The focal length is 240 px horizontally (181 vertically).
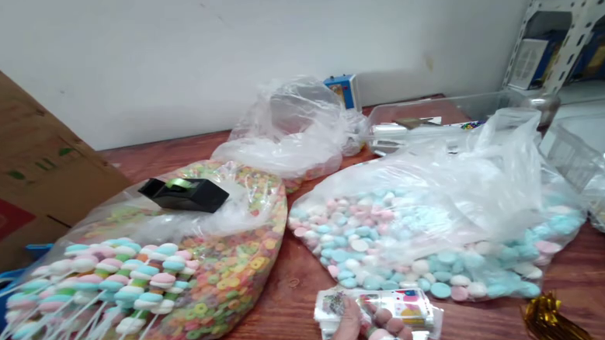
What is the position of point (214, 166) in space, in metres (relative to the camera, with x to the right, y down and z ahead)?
(-0.209, -0.006, 0.641)

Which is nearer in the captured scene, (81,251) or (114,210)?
(81,251)

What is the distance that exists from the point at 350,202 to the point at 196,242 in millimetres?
292

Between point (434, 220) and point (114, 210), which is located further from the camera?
point (114, 210)

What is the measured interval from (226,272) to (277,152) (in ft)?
0.966

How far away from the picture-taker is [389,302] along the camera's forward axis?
278 millimetres

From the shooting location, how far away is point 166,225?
455mm

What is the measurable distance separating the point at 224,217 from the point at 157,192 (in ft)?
0.564

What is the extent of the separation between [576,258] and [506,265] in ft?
0.416

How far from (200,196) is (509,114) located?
0.570m

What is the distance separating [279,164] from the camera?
516 mm

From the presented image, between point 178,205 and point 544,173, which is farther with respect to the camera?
point 178,205

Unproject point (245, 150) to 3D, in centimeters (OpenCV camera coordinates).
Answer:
(-11.1, -4.8, 53.4)

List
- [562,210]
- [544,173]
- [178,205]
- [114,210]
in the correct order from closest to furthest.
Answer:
[562,210] → [544,173] → [178,205] → [114,210]

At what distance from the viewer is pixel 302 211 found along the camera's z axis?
0.486 meters

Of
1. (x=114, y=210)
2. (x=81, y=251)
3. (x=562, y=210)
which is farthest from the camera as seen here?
(x=114, y=210)

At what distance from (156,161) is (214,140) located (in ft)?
0.867

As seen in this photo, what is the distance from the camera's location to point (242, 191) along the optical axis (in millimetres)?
520

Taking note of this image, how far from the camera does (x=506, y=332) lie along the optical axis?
22.7cm

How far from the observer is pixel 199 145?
1.214 m

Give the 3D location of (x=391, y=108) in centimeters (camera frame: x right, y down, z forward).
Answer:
(30.2, -26.9, 86.0)

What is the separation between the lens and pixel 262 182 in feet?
1.788

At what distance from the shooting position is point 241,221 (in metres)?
0.409
